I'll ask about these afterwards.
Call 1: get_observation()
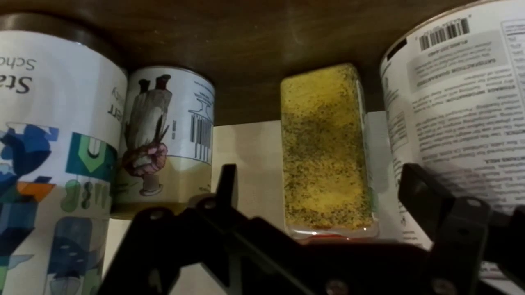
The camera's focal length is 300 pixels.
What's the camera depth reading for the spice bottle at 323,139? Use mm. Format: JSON {"value_mm": 196}
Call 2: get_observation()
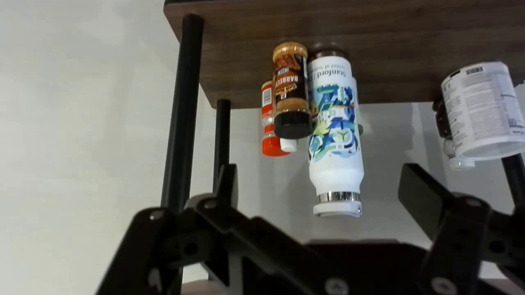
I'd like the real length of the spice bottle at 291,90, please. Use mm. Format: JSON {"value_mm": 147}
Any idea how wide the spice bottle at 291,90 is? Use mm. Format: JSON {"value_mm": 48}
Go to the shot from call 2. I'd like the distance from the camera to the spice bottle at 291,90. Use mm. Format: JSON {"value_mm": 431}
